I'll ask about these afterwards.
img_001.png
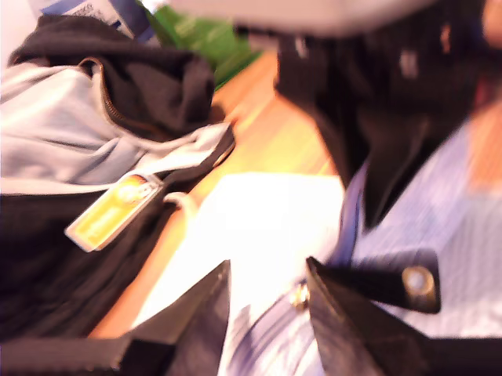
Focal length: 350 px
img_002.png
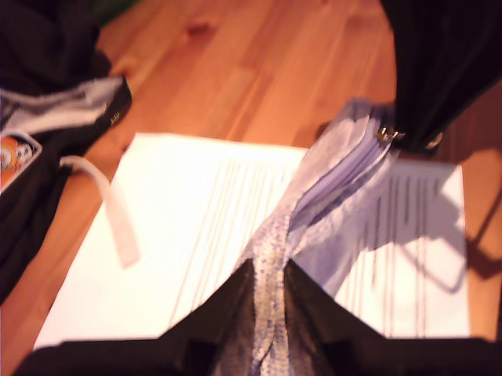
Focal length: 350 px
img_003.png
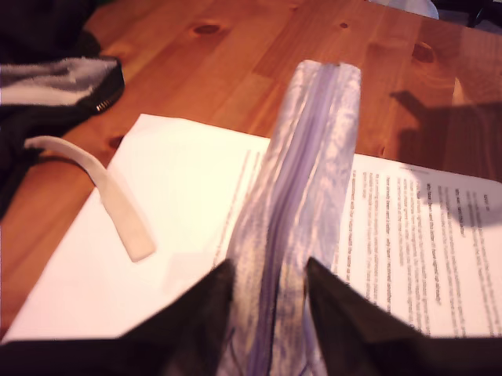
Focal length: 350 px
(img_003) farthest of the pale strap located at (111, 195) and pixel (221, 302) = pale strap located at (111, 195)
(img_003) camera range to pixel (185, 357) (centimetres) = 8
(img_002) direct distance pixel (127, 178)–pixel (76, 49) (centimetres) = 15
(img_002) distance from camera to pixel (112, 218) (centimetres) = 32
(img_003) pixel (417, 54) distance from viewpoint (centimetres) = 38
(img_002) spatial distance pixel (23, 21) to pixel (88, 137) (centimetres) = 13
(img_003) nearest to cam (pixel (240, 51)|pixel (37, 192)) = pixel (37, 192)
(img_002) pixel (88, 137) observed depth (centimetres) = 35
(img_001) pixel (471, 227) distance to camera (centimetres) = 23
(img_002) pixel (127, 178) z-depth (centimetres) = 34
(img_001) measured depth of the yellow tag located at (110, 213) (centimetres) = 39
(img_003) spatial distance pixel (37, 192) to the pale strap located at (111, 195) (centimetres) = 5
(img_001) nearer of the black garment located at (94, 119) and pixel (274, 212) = pixel (274, 212)
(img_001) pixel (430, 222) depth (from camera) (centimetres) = 24
